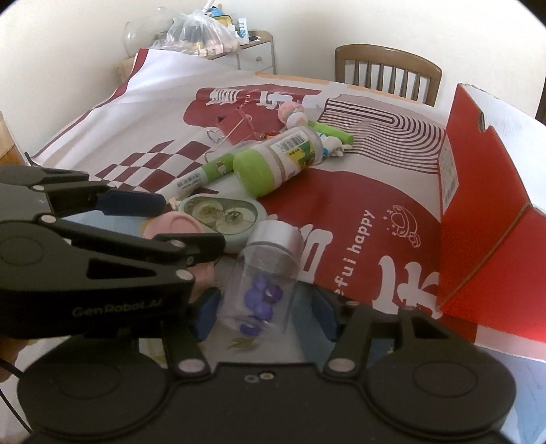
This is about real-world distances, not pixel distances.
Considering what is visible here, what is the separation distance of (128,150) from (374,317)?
40.3cm

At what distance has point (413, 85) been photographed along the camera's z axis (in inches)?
32.29

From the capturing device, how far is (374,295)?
0.160 meters

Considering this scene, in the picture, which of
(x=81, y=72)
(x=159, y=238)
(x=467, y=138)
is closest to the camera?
(x=159, y=238)

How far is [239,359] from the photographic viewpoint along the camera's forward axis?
0.148 metres

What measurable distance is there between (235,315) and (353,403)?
0.085m

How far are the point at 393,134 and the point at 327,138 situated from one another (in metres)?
0.110

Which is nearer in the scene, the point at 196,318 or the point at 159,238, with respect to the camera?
the point at 196,318

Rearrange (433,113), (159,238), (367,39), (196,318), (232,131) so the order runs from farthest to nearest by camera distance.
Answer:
1. (367,39)
2. (433,113)
3. (232,131)
4. (159,238)
5. (196,318)

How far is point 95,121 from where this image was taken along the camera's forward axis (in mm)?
492

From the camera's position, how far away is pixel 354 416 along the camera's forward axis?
40 millimetres

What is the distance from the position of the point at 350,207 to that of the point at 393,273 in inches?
2.81

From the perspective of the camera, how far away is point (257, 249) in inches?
5.58

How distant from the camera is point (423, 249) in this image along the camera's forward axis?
183 millimetres

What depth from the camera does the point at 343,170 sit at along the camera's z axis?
249mm

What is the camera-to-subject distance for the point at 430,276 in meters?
0.168

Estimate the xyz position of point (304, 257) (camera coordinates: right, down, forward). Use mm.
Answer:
(27, 18, 185)

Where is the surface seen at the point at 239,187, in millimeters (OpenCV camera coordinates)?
(-29, -47, 253)

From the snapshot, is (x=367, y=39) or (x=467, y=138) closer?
(x=467, y=138)

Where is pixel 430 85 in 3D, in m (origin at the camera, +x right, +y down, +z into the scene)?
(0.670, -0.609, 0.756)

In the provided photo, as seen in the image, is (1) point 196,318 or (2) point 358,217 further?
(2) point 358,217

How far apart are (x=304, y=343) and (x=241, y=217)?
0.355 ft

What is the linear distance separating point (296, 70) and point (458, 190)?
1.159 meters
